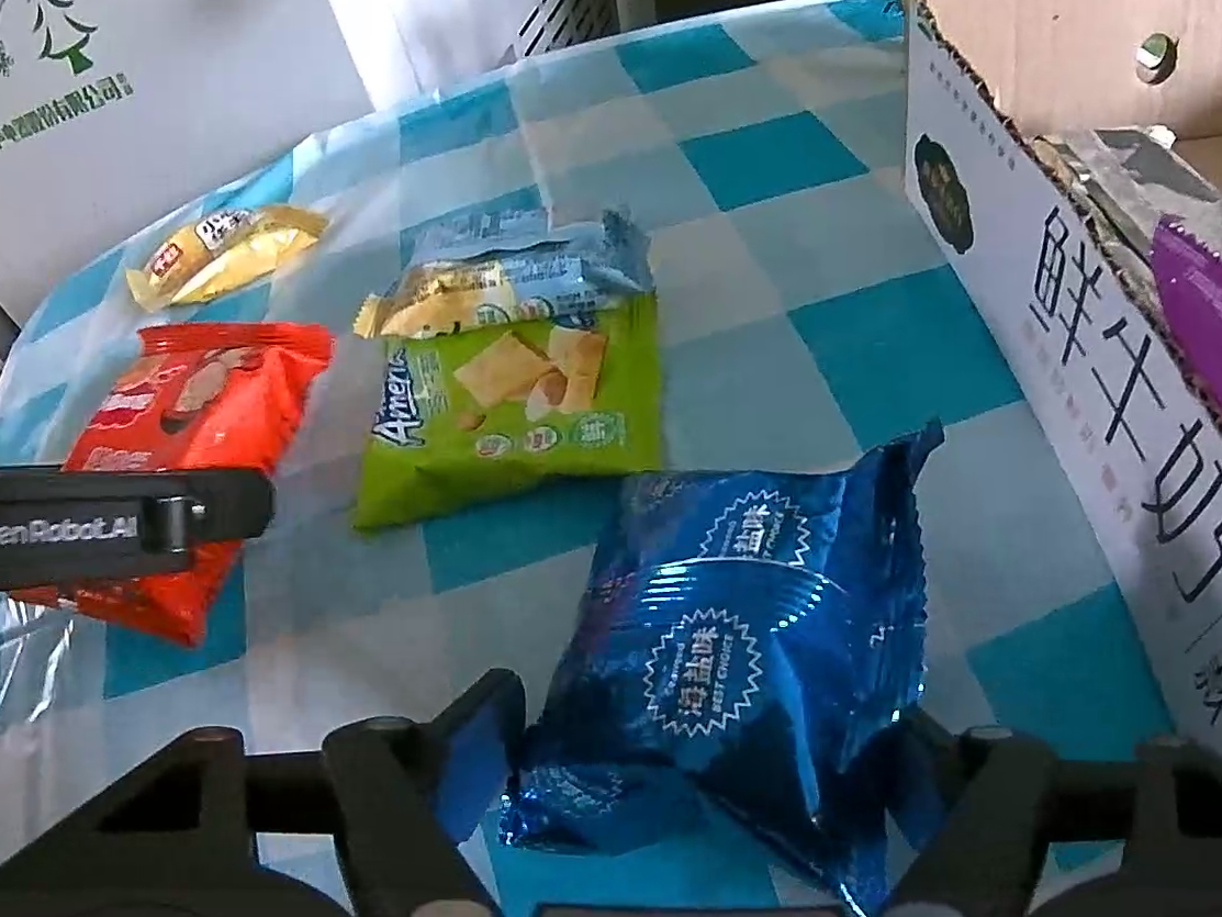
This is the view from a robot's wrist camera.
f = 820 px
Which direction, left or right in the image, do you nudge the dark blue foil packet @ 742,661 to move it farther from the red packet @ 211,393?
right
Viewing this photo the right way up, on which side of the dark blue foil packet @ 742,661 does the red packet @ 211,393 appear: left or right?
left
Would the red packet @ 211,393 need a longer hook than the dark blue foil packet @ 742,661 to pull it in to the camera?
yes
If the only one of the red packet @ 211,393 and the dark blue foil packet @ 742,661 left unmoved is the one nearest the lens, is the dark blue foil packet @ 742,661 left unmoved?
yes
